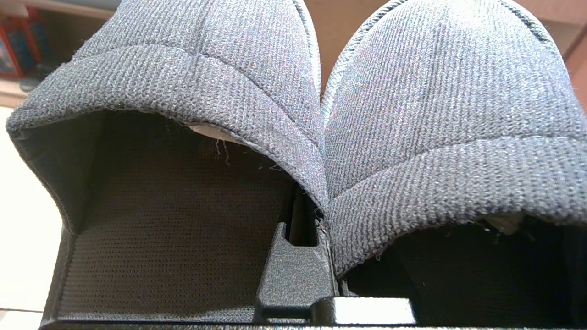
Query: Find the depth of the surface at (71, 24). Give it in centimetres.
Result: 137.8 cm.
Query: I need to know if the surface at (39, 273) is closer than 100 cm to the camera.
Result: Yes.
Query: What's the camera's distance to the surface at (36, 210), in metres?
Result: 0.844 m.
